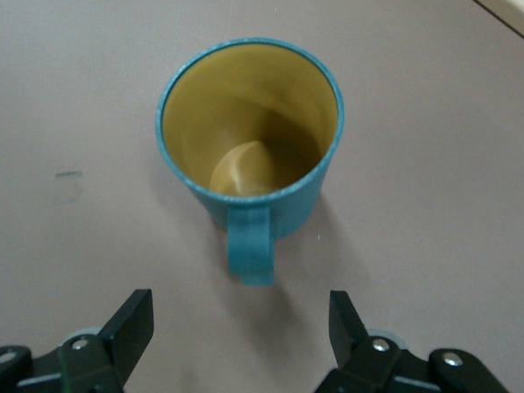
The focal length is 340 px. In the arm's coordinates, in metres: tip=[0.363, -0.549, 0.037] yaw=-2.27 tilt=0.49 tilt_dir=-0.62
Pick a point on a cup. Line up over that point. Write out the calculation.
Cup: pixel (250, 135)
Where the gripper would land: (249, 317)
Error right in the image ≈ 0.003 m
Error up in the image ≈ 0.119 m
Image right, in the arm's axes = (cos(yaw), sin(yaw)) = (cos(-2.27), sin(-2.27)) = (-0.644, -0.765)
Image up, in the arm's axes = (-sin(yaw), cos(yaw)) = (0.765, -0.644)
Move = error right · image right + error up · image up = 0.003 · (-0.644, -0.765) + 0.119 · (0.765, -0.644) = (0.089, -0.079) m
Target = tip + move = (0.363, -0.549) + (0.089, -0.079) = (0.452, -0.628) m
Length of the move = √(0.089² + (-0.079)²) = 0.119 m
Lined up to begin with (within 0.02 m)? 0.119 ≥ 0.02, so no
